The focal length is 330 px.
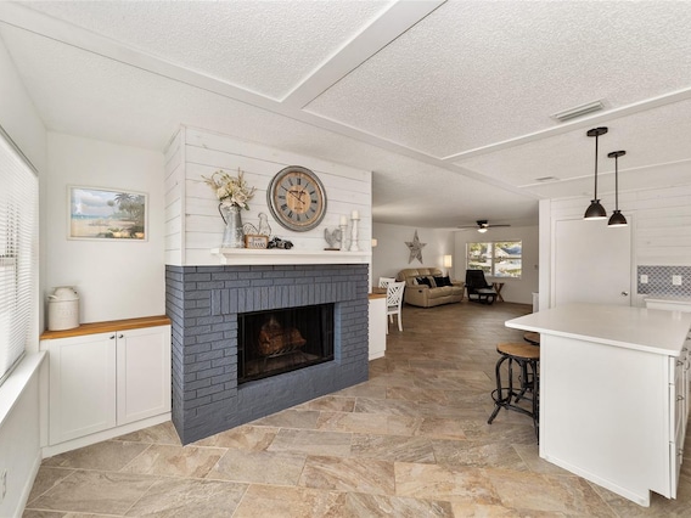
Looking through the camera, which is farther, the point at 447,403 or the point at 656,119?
the point at 447,403

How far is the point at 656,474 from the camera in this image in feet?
5.73

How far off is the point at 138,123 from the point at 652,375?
366 cm

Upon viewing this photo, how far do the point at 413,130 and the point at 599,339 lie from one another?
1858 millimetres

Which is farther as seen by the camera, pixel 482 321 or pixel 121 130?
pixel 482 321

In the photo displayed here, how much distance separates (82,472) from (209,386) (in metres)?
0.85

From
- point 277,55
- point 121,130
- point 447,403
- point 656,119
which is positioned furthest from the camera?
point 447,403

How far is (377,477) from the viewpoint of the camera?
6.70 feet

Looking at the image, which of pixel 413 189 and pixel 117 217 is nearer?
pixel 117 217

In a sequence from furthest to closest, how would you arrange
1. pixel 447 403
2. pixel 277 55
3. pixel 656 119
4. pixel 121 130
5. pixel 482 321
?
pixel 482 321, pixel 447 403, pixel 121 130, pixel 656 119, pixel 277 55

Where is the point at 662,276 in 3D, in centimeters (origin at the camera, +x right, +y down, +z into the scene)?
(407, 23, 404)

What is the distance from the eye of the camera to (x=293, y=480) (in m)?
2.03

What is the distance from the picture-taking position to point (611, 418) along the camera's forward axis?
1.91 meters

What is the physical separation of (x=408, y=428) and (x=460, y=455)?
47cm

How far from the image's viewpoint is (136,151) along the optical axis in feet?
9.60

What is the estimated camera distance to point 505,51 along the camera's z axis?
147 cm

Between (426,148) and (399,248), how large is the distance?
6936mm

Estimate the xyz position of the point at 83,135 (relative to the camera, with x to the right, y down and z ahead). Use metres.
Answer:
(-2.08, -0.98, 2.66)

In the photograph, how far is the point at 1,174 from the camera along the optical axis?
5.46 ft

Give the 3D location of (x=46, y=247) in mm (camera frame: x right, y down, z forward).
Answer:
(-2310, -90, 2598)

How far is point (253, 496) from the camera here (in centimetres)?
190

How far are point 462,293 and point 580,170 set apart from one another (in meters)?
6.91

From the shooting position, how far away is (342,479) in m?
2.03
